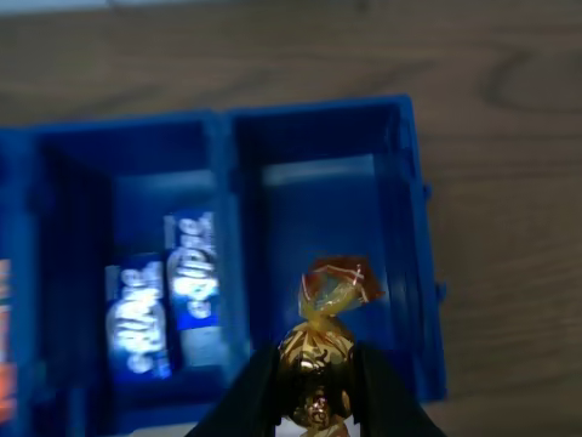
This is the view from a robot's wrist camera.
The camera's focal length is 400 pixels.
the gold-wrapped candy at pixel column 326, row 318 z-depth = 9.5 cm.
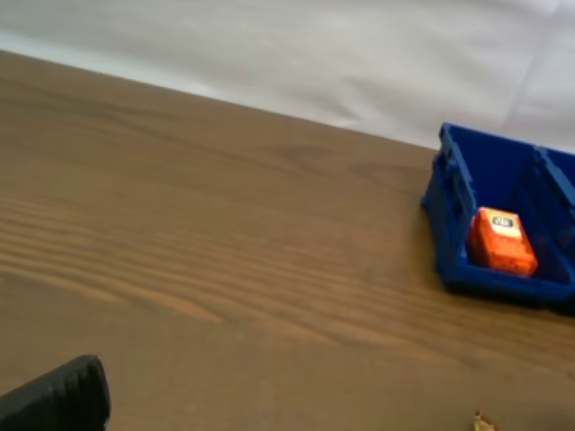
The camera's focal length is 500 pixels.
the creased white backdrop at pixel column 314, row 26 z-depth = 54.3 cm.
